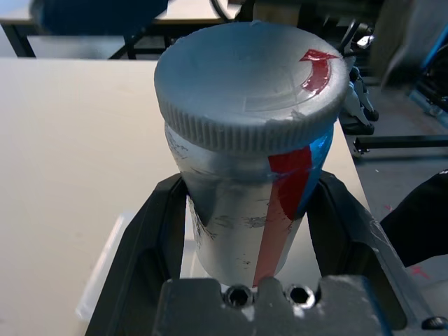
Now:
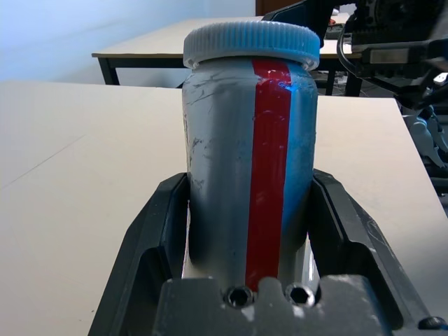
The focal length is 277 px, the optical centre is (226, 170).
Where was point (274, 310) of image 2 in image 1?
on the gripper
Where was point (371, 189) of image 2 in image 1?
hidden
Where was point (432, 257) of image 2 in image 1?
hidden
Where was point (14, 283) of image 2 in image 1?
out of view
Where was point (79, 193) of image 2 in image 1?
out of view
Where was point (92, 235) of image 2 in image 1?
[8, 235]
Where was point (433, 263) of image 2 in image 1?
hidden
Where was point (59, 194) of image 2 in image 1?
out of view
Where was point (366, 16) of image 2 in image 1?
out of view
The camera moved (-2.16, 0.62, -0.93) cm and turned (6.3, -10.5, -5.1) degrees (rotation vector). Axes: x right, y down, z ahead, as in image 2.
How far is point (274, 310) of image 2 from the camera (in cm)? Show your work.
In image 1: it moves with the camera, so can't triangulate
Depth by eye ≈ 5.7 cm
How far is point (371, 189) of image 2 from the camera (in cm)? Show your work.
In image 1: hidden, so can't triangulate
Depth by eye ≈ 37.7 cm
